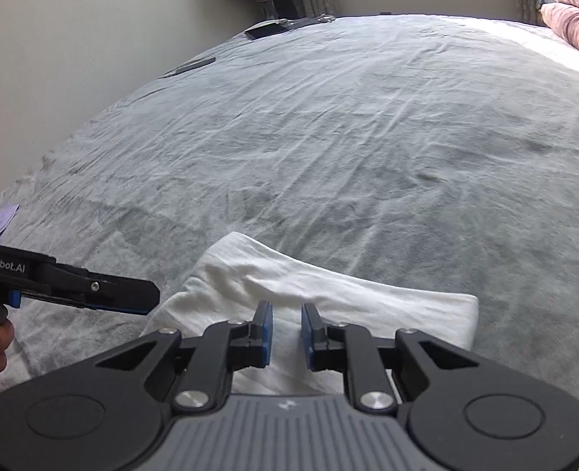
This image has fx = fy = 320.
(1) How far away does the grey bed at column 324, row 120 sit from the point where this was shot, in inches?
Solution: I'd say 15.1 in.
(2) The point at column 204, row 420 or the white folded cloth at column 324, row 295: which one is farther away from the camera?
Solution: The white folded cloth at column 324, row 295, I'd say.
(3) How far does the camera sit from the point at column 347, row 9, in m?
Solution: About 1.905 m.
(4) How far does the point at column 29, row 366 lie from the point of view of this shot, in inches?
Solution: It's roughly 8.0 in from the lens.
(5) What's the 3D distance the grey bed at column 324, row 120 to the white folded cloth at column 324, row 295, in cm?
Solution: Approximately 28.7 cm.
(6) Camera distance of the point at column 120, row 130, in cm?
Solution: Estimated at 63.8 cm.
